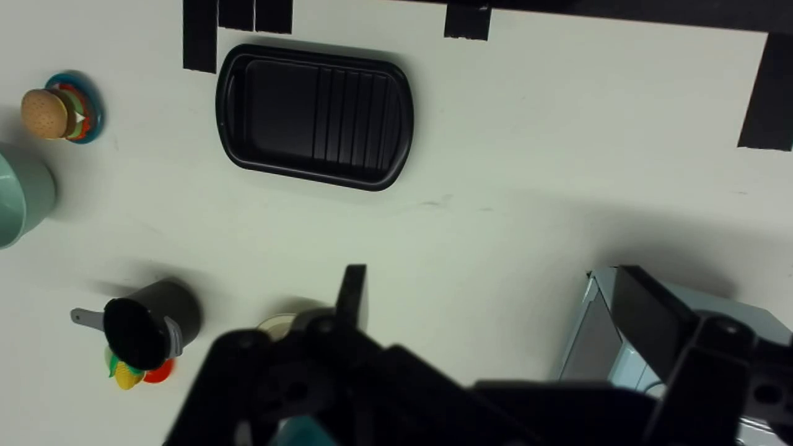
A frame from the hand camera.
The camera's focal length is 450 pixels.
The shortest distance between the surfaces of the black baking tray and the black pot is 8.8in.
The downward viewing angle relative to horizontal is 68 deg.
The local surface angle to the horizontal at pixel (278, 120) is 1 deg.
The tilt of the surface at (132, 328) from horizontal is 1 deg.
